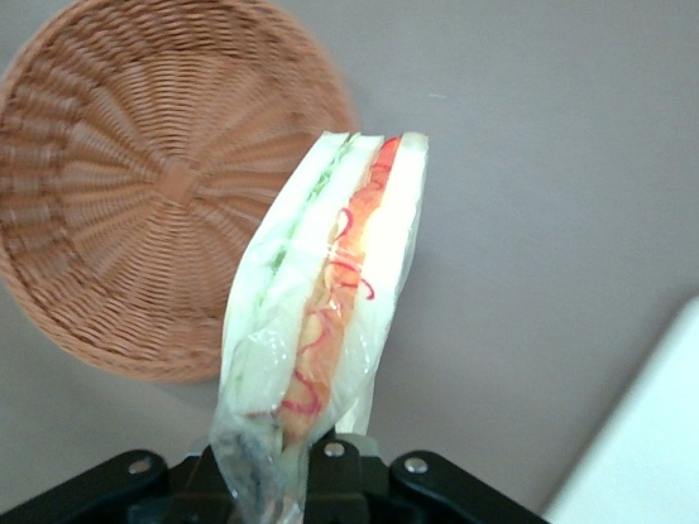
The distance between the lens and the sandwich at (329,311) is 133 millimetres.
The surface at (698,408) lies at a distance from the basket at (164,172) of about 445 millimetres.
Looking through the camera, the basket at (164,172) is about 389 millimetres away.
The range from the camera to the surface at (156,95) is 387 millimetres.
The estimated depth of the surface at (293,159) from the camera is 378 millimetres.
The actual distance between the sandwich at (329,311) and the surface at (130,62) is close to 354 millimetres.
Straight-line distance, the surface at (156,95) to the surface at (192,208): 97 millimetres.
